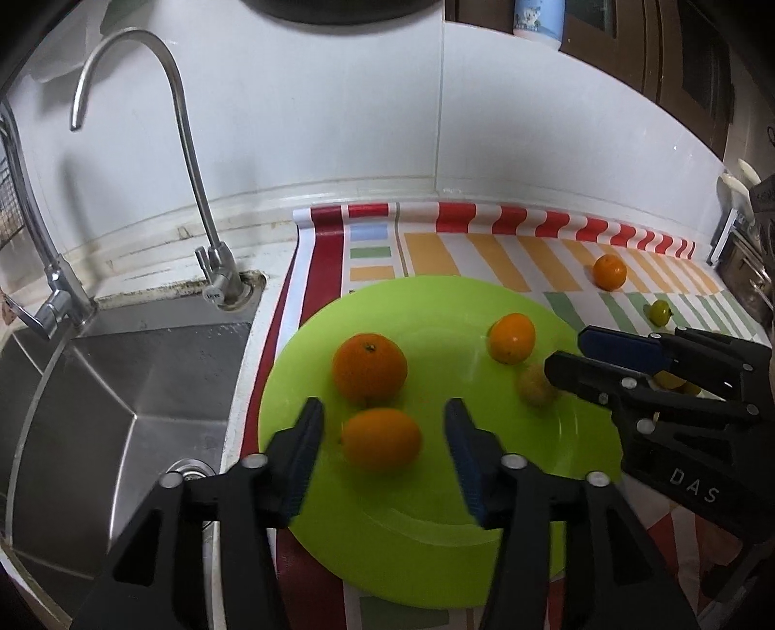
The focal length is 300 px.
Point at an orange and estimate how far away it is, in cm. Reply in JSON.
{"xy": [381, 438], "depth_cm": 12.3}
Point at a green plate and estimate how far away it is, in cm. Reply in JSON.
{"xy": [436, 543], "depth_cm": 11.1}
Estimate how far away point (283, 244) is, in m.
0.314
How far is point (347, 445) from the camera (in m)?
0.129
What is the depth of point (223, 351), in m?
0.269
